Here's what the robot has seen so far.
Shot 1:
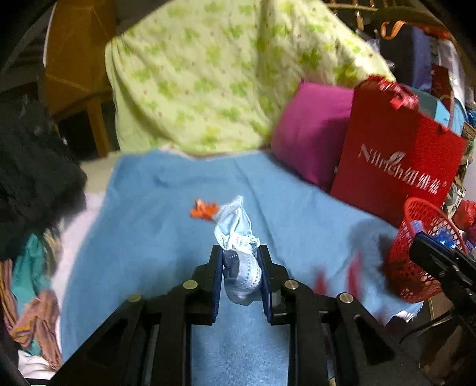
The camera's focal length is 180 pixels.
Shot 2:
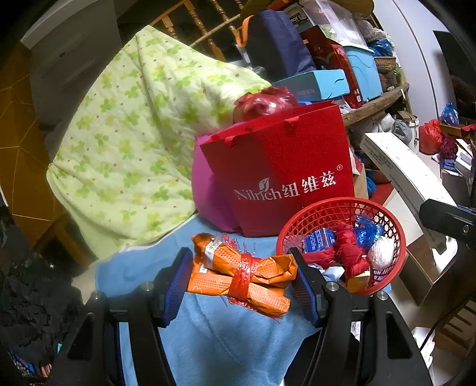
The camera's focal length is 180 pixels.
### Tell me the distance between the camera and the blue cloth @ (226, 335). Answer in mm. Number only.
318

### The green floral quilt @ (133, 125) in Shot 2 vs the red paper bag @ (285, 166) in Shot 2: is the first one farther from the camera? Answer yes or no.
yes

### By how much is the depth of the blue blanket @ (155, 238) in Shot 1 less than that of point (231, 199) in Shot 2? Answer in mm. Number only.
105

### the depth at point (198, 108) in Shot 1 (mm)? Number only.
859

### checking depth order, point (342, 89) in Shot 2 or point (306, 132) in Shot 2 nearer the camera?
point (306, 132) in Shot 2

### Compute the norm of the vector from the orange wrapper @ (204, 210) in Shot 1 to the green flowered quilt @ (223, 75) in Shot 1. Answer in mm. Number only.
806

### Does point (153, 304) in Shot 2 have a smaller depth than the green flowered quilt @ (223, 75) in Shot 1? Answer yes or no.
yes

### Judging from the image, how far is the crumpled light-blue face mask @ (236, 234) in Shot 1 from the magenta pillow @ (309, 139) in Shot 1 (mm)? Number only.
501

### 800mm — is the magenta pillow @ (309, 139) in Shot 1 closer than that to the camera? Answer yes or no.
yes

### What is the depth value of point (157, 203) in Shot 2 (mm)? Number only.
1012

